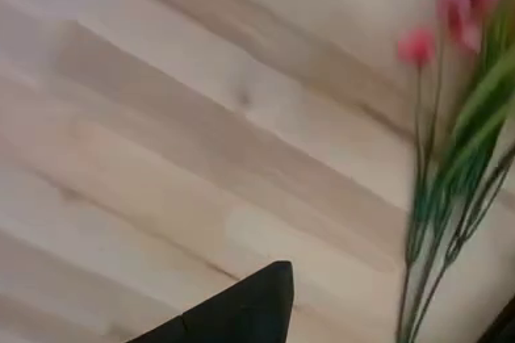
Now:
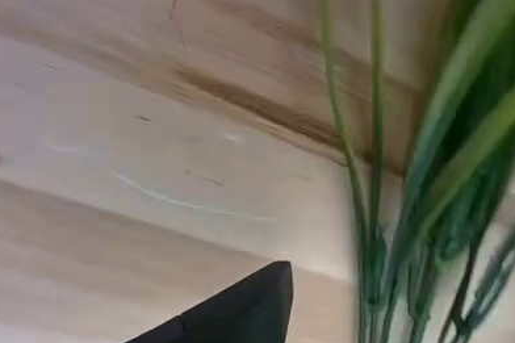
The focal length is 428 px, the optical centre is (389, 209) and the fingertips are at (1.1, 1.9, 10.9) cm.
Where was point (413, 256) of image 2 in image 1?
[440, 196]
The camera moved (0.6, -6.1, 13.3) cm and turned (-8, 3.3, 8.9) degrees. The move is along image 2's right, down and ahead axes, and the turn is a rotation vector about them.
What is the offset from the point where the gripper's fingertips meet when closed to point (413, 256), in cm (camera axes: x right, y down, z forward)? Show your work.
Match in image 1: (440, 196)
Lens distortion: small
With the camera's turn undone = (440, 196) rotated by (8, -3.3, -8.9) degrees = (408, 130)
Shift in y = 130 - 256 = -126 px
Pixels from centre = 130 - 209 = -79 px
Depth = (focal length * move down - pixels from centre * move ahead) / shift = (428 * (-6.1) - (-79) * 13.3) / (-126) = (-2610.8 - (-1050.7)) / (-126) = -1560.1 / (-126) = 12.4 cm
Right of the camera = (x - centre x) * depth / focal length = (413 - 389) * 12.4 / 428 = 0.7 cm
Down from the camera = (y - centre y) * depth / focal length = (256 - 209) * 12.4 / 428 = 1.4 cm
Offset = (right, down, depth) - fingertips = (0.7, 1.4, 12.4) - (1.1, 1.9, 10.9) = (-0.4, -0.5, 1.5) cm
If I closed now, would that point be between the fingertips? no
